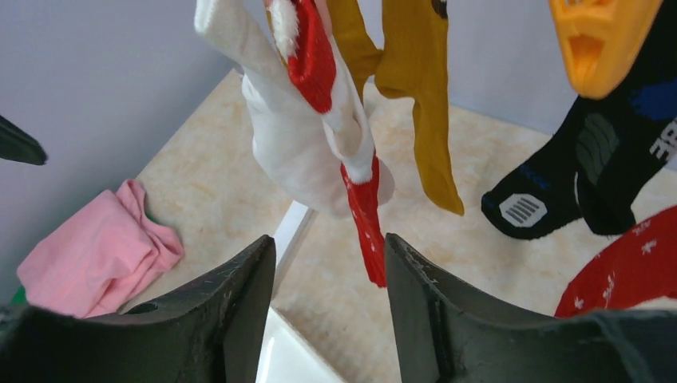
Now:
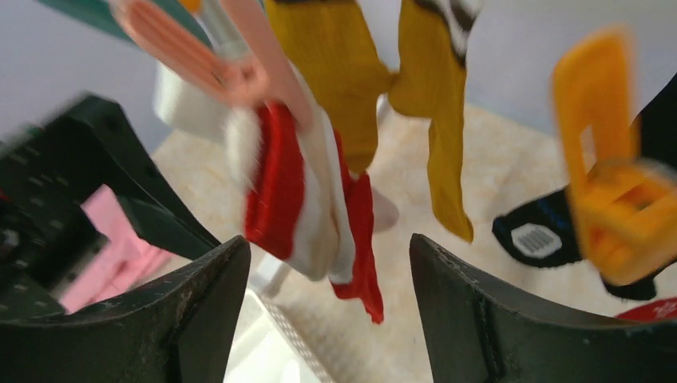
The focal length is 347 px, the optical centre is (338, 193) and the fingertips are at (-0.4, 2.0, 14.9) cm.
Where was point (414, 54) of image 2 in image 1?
[397, 21]
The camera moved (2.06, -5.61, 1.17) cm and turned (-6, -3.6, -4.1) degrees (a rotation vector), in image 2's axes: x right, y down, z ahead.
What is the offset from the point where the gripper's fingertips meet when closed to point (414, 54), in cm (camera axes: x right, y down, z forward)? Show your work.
Match in image 1: (397, 21)
Lens distortion: small
With the camera's turn undone = (397, 21) rotated by (6, 3.6, 4.1) degrees = (439, -24)
Parallax in y = -24 - 54 = -78 px
Pixels from centre = -24 - 193 = -217 px
Depth = (focal length · move down - pixels from centre · move ahead) / parallax = (347 · (-5.61) - (-217) · 1.17) / (-78) = (-1946.67 - (-253.89)) / (-78) = -1692.78 / (-78) = 21.7 cm
Right of the camera = (x - centre x) · depth / focal length = (414 - 338) · 21.7 / 347 = 4.8 cm
Down from the camera = (y - centre y) · depth / focal length = (54 - 193) · 21.7 / 347 = -8.7 cm
From the fingertips = (right, down, depth) - fingertips = (4.8, -8.7, 21.7) - (-0.4, 2.0, 14.9) = (5.2, -10.7, 6.8) cm
If I closed now, would that point be between the fingertips? no
